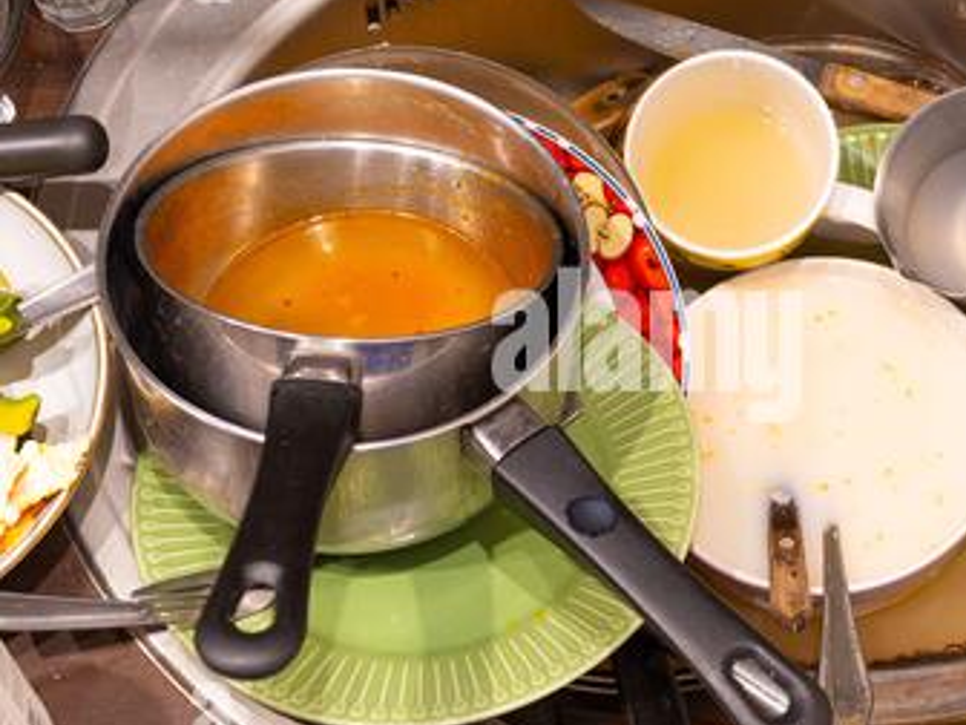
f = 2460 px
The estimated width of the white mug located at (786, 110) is 9.1 centimetres.
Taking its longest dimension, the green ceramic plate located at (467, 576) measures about 18.5 centimetres.
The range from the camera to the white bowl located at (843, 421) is 102.4 centimetres.
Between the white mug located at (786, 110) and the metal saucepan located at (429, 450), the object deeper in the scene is the white mug.
